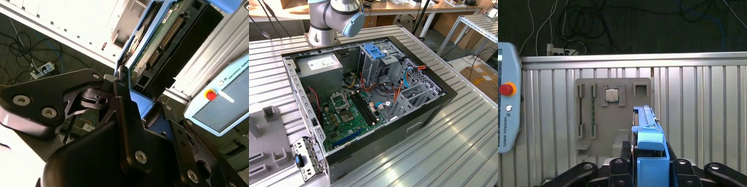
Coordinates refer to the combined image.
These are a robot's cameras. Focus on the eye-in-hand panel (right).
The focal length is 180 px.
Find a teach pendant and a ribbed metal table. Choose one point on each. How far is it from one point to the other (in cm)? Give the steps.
Teach pendant: at (502, 96), depth: about 46.9 cm
Ribbed metal table: at (717, 105), depth: about 49.7 cm
Difference across the image: about 58.1 cm
Depth difference = 49.7 - 46.9 = 2.8 cm
Distance = sqrt(difference across the image^2 + depth difference^2) = sqrt(58.1^2 + 2.8^2) = 58.2 cm
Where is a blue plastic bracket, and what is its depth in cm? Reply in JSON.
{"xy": [649, 144], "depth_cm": 11.9}
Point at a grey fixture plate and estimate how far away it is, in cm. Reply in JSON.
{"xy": [612, 119], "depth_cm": 49.4}
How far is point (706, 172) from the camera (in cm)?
10.4
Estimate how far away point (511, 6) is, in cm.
135.7
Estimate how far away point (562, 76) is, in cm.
50.2
